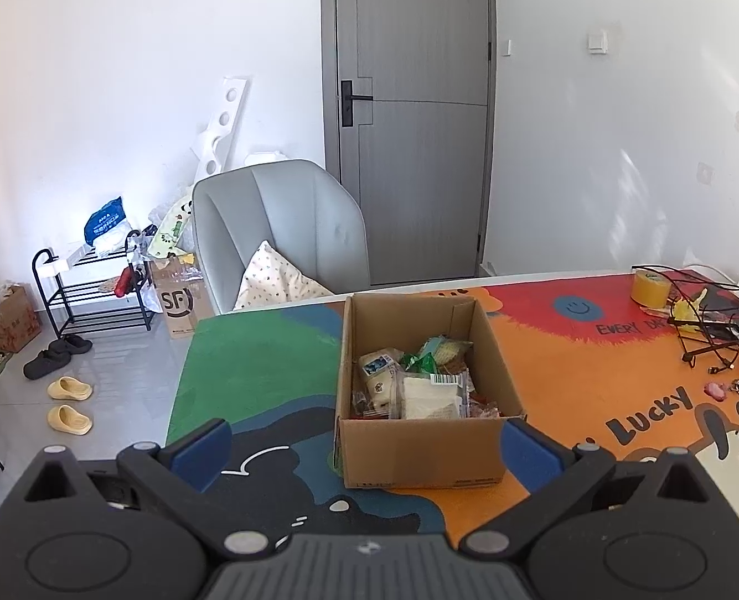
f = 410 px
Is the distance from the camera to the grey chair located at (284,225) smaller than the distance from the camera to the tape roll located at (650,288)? no
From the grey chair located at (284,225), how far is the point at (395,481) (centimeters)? ~83.1 cm
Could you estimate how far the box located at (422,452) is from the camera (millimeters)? ~322 mm
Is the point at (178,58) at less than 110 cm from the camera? no
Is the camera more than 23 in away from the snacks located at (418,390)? no
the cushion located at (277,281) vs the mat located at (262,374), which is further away the cushion
